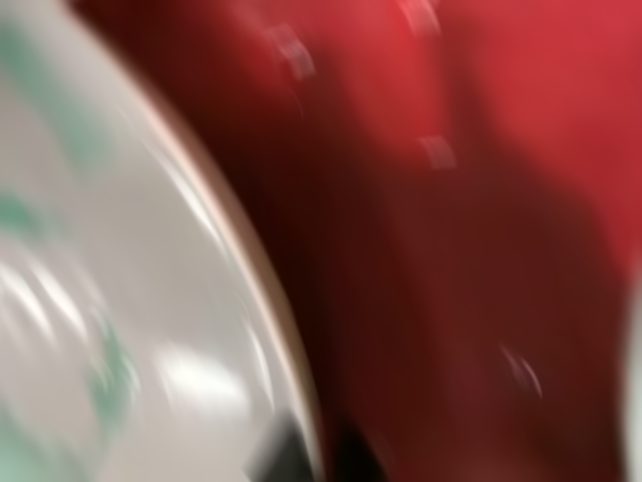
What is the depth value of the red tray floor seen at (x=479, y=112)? I'd estimate 8.3cm.
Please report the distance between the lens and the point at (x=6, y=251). Looks like 10.8cm.
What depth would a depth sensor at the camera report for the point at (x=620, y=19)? 7.5cm or so.
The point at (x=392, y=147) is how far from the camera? I'd estimate 8.8cm.
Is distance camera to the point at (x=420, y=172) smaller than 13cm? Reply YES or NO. YES
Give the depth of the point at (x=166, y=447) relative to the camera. 11.2cm.
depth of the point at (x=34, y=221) 10.4cm from the camera.
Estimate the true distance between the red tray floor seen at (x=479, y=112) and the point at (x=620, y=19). Roughly 2.0cm in a straight line.
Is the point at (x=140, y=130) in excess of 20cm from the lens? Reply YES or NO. NO
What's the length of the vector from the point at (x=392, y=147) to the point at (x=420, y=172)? It comes to 0.5cm.
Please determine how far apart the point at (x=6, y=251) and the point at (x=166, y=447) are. That's roughly 4.5cm.
